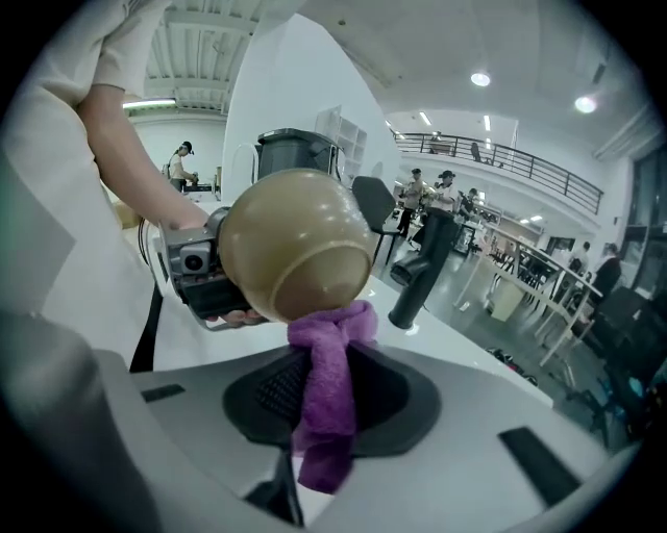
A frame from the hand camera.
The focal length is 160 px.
Find the distance between the spot at pixel (240, 237) and the camera. Answer: Its depth is about 3.1 in.
How far off is the spot at pixel (245, 230) from whoever took this picture? Answer: The camera is 3.0 in from the spot at pixel (245, 230).
Is the spot at pixel (446, 223) nearer to the camera than the spot at pixel (469, 242), or the other way round? Answer: The nearer one is the spot at pixel (446, 223).
